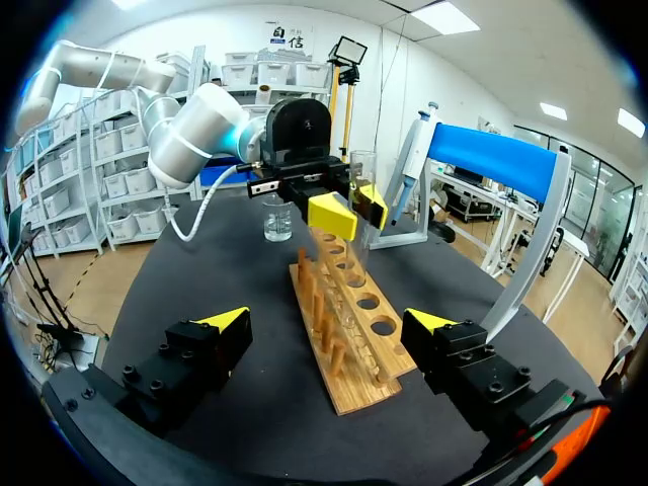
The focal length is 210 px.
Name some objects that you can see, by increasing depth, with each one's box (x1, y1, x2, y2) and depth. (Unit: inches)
white storage bin: [223, 64, 254, 86]; 50.7 in
white storage bin: [258, 62, 292, 87]; 54.0 in
white storage bin: [242, 104, 273, 118]; 54.4 in
white storage bin: [295, 62, 328, 88]; 56.2 in
white storage bin: [134, 204, 167, 234]; 60.2 in

